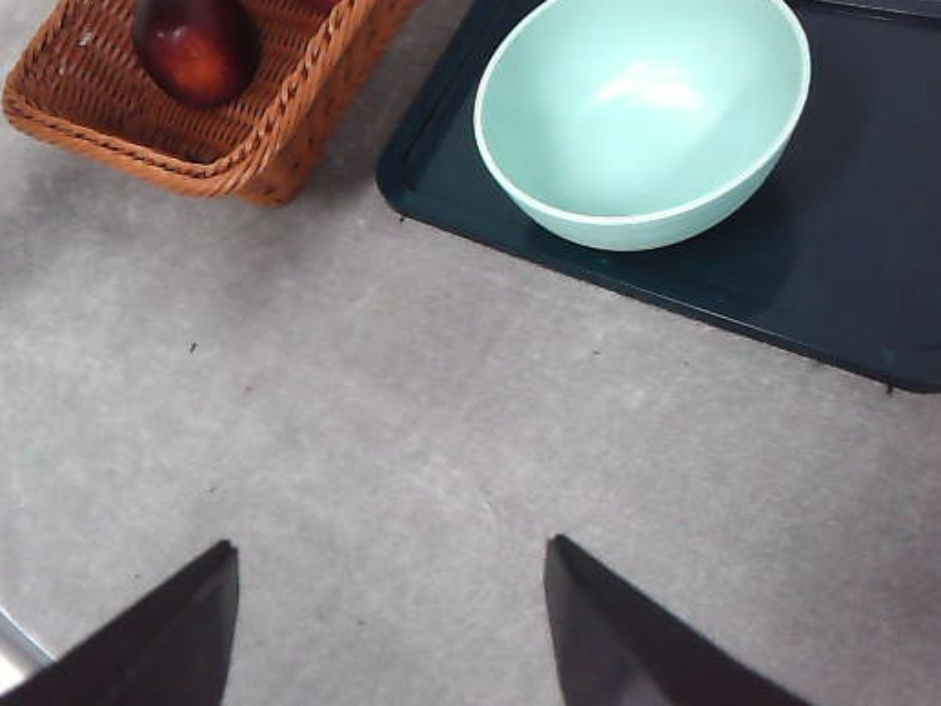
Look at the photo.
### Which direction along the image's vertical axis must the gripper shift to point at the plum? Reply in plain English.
That's a move up.

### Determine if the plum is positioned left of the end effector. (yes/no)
Yes

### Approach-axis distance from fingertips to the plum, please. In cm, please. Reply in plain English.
I'd say 34.0 cm.

